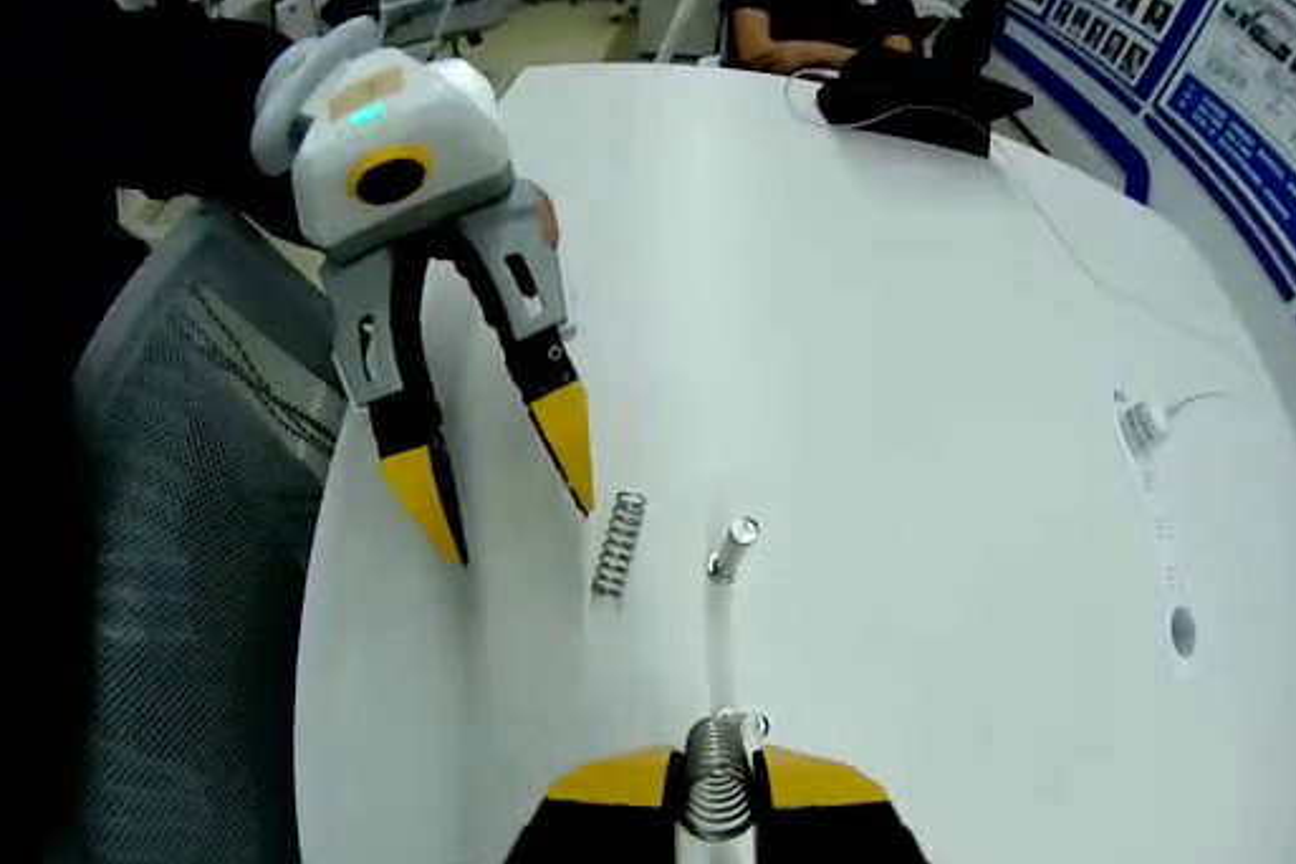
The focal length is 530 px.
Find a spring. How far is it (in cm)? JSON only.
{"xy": [617, 552], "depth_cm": 25.3}
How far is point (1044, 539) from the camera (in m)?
0.30
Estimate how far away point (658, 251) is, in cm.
34.4
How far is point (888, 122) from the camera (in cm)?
46.7
